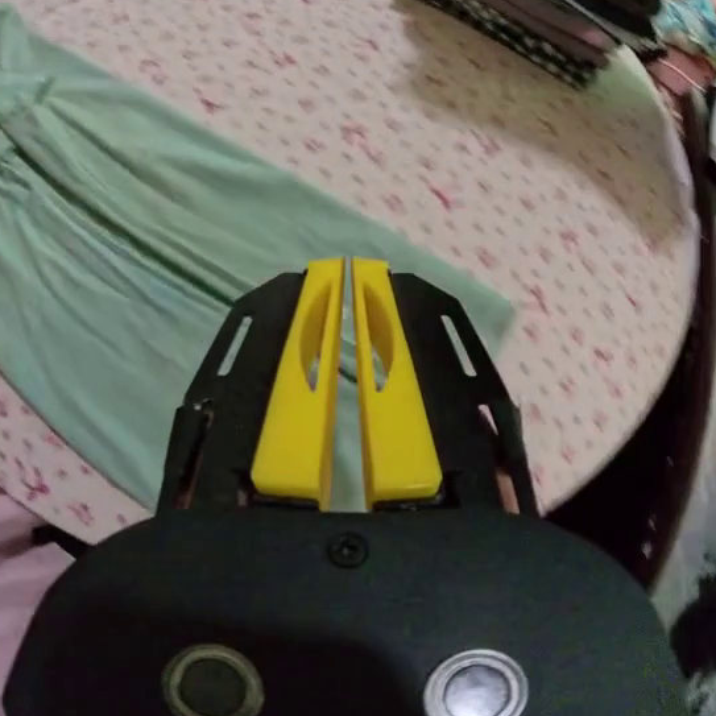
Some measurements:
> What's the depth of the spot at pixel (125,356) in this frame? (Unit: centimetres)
22.6
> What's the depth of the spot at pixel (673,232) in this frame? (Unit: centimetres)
35.6
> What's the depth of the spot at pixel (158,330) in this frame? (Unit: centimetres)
23.2
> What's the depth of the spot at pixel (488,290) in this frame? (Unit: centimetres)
27.5
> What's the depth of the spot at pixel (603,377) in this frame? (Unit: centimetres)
30.1
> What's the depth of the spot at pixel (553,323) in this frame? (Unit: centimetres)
29.7
